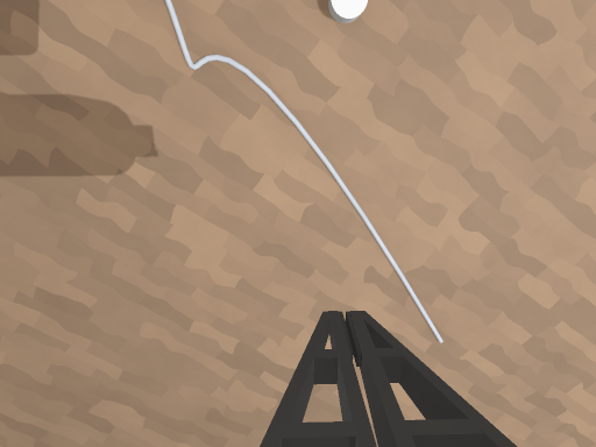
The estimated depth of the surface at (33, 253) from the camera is 335 millimetres.
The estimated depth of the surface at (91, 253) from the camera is 337 millimetres.
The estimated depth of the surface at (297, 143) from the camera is 307 millimetres.
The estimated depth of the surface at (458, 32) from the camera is 281 millimetres.
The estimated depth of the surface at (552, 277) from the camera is 361 millimetres.
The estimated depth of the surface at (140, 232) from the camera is 331 millimetres.
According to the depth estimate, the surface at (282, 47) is 281 millimetres from the camera.
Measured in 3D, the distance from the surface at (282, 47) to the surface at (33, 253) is 302 millimetres.
